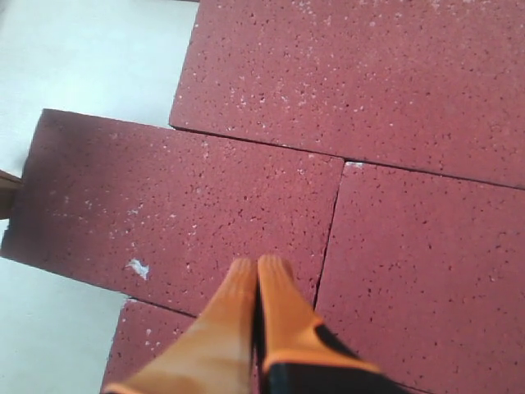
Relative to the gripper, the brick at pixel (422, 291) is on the right.
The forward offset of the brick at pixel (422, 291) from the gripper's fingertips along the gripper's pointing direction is 9.2 centimeters.
